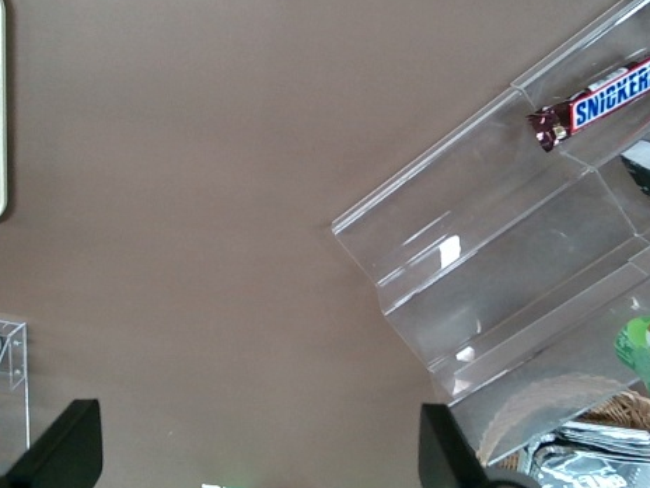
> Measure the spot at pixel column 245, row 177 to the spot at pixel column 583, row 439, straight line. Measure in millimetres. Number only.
457
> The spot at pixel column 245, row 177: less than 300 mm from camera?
No
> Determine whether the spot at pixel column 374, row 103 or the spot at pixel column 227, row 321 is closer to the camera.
spot at pixel column 374, row 103
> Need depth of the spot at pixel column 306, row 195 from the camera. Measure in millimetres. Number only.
591
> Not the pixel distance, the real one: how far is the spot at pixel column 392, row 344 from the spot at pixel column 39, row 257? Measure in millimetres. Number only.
418
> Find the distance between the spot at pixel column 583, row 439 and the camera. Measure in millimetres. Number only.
621
